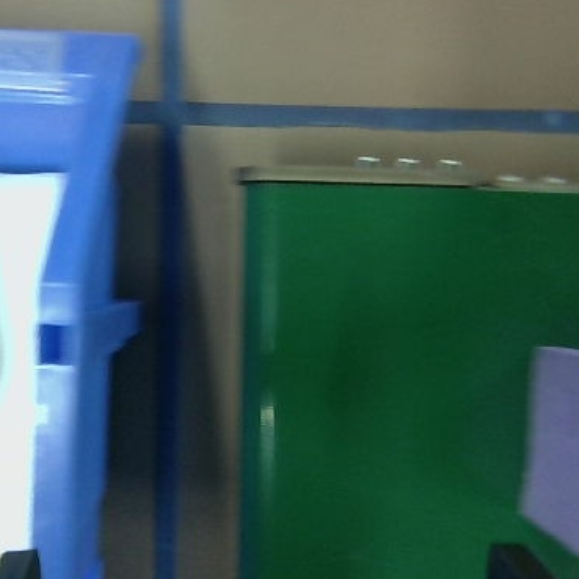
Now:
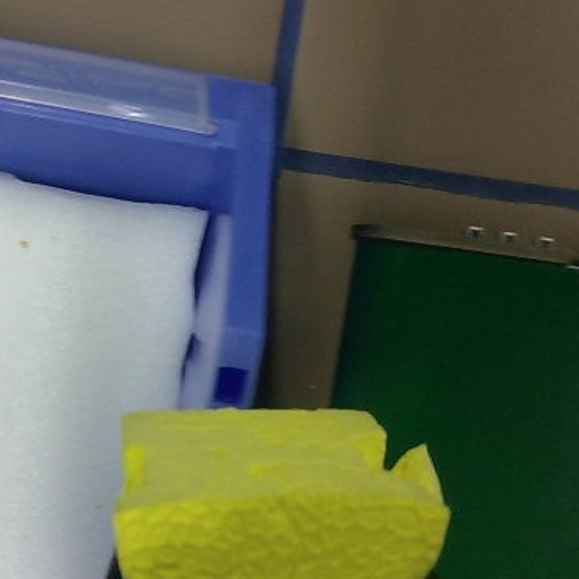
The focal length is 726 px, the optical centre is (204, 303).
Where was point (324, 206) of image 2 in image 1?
[234, 159]
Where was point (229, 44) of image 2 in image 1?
[117, 1]
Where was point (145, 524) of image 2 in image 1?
moved
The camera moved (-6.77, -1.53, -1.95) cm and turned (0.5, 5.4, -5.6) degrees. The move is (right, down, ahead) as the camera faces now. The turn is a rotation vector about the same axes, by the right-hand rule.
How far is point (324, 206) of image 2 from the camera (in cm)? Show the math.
Match in image 1: (234, 159)
Lens distortion: small
With the camera's turn undone = (234, 159) rotated by (-0.5, -5.4, 5.6) degrees = (179, 166)
Parallax in x = 179 - 324 = -145 px
Pixels from centre = 179 - 204 = -25 px
Depth = (focal length · move right - pixels from centre · move ahead) / parallax = (726 · (-6.77) - (-25) · (-1.95)) / (-145) = (-4915.02 - 48.75) / (-145) = -4963.77 / (-145) = 34.2 cm
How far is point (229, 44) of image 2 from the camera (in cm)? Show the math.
Match in image 1: (117, 1)
Lens distortion: small
With the camera's turn undone = (117, 1) rotated by (-0.5, -5.4, 5.6) degrees = (77, -6)
Parallax in x = 77 - 229 = -152 px
Pixels from centre = 77 - 204 = -127 px
Depth = (focal length · move right - pixels from centre · move ahead) / parallax = (726 · (-6.77) - (-127) · (-1.95)) / (-152) = (-4915.02 - 247.65) / (-152) = -5162.67 / (-152) = 34.0 cm
